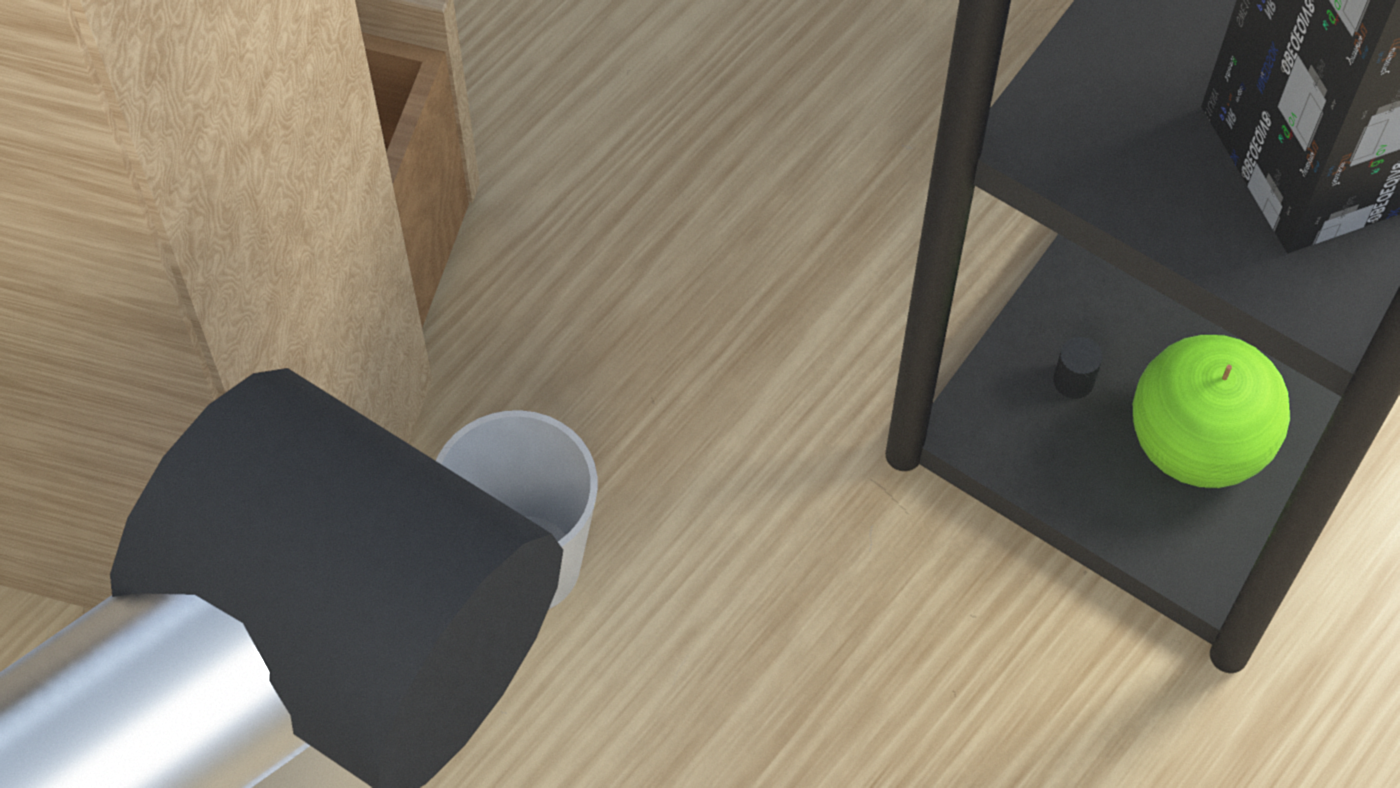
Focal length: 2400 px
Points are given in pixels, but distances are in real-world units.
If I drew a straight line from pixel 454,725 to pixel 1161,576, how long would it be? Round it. They're about 48 centimeters apart.
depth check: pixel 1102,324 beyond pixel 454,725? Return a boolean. true
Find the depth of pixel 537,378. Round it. Pixel 537,378 sits about 115 centimeters away.
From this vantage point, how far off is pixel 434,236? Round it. The depth is 114 centimeters.
